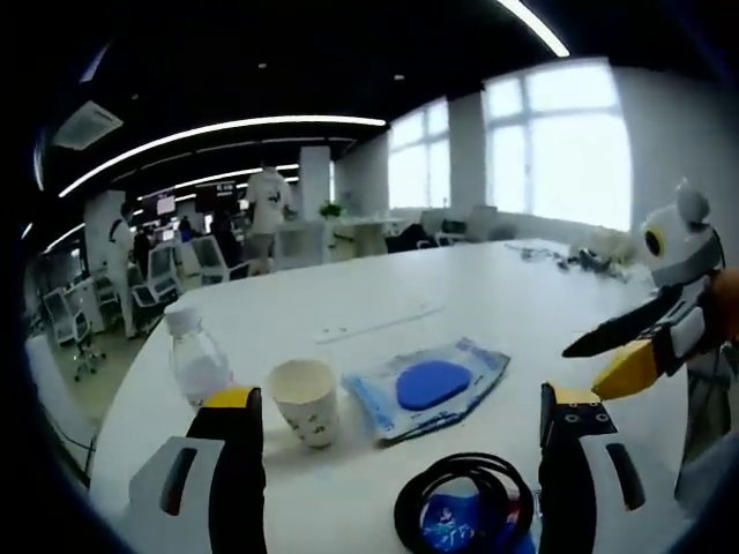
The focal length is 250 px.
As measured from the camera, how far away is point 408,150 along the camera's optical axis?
3.778 m

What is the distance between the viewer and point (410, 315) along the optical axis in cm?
52.2

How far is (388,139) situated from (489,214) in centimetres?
322.8

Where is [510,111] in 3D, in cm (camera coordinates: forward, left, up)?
(204.6, -132.3, 197.8)

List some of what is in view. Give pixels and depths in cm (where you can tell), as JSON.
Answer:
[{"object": "blue packet", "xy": [464, 517]}, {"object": "white table", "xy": [381, 283], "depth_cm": 73.5}, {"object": "clear water bottle", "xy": [196, 362]}, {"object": "paper cup", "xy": [304, 399], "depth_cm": 19.6}]

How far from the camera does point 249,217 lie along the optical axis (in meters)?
2.096

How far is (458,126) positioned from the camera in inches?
107.59

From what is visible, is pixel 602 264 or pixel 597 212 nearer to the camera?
pixel 602 264

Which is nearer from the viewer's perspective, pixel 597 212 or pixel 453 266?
pixel 453 266

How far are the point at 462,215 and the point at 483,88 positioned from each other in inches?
71.00

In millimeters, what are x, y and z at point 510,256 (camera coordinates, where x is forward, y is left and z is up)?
(1070, -551, 133)

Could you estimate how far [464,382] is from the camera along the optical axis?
0.298m

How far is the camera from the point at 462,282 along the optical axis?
2.379ft

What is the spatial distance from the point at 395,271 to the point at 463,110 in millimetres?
3013

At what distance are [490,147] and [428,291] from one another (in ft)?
8.745

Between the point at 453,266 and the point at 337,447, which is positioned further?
the point at 453,266

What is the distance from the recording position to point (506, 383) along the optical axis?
299 mm

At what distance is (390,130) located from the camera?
4065 millimetres
